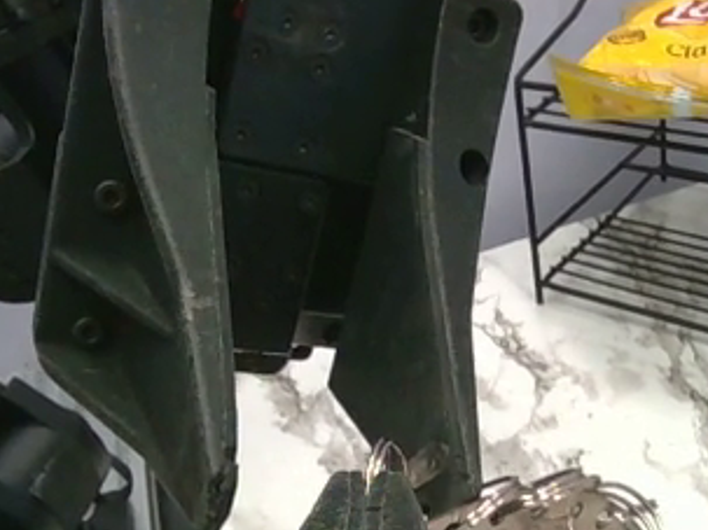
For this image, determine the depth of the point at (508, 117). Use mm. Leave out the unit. 732
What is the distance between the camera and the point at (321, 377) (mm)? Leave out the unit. 653
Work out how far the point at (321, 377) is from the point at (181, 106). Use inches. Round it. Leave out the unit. 19
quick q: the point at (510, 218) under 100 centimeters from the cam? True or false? true
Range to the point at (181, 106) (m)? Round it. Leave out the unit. 0.18
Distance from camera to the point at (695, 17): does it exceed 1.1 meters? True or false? false
